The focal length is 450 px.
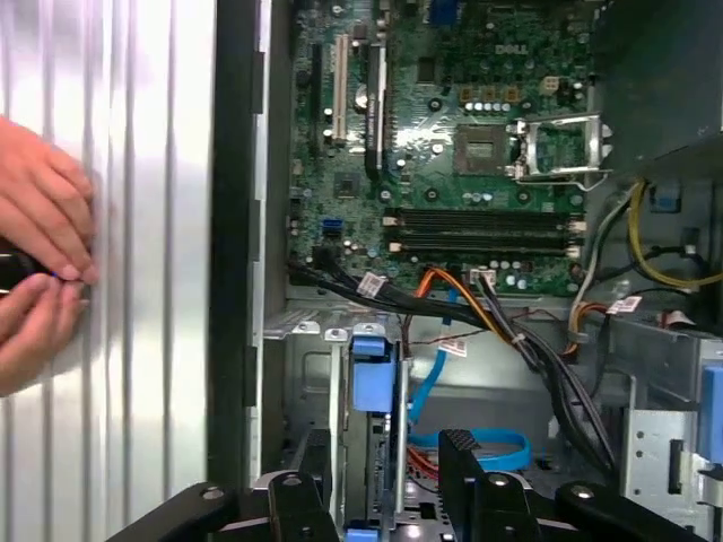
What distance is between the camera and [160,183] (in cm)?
41.3

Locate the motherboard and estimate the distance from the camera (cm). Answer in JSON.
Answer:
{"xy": [452, 134], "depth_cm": 37.5}

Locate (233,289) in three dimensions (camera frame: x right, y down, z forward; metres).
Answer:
(-0.064, 0.007, 0.230)

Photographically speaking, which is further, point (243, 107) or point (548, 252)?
point (548, 252)

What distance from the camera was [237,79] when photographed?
0.226 m

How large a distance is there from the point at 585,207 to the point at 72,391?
19.53 inches

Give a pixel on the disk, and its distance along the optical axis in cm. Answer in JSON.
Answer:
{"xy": [375, 370], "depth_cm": 24.3}

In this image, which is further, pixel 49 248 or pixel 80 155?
pixel 80 155

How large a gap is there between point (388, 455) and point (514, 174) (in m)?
0.247

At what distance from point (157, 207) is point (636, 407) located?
1.357 ft

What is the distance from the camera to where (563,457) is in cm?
38.9

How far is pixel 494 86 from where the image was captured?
1.214 feet

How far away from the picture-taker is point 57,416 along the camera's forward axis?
0.426m

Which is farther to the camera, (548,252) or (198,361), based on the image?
(198,361)

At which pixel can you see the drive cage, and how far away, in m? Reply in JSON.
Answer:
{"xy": [299, 384], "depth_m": 0.402}

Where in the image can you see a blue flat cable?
(481, 449)

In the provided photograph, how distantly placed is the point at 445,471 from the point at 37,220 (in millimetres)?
397

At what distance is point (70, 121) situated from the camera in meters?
0.418

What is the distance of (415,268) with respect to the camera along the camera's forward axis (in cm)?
37.7

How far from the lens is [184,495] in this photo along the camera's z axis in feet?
0.336

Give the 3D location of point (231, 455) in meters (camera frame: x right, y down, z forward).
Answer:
(-0.066, 0.093, 0.232)
